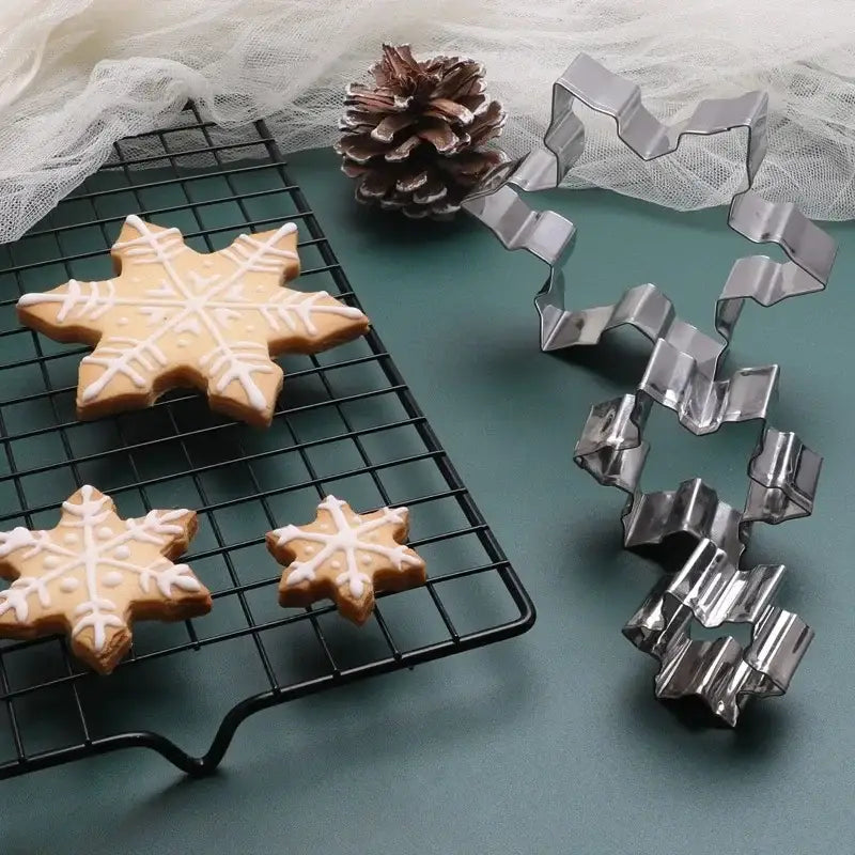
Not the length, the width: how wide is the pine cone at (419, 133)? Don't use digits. Five centimetres
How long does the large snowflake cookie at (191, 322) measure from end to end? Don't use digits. Nine centimetres
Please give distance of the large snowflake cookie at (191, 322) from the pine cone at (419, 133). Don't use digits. Eleven centimetres
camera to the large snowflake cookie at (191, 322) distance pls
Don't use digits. Fifty-four centimetres
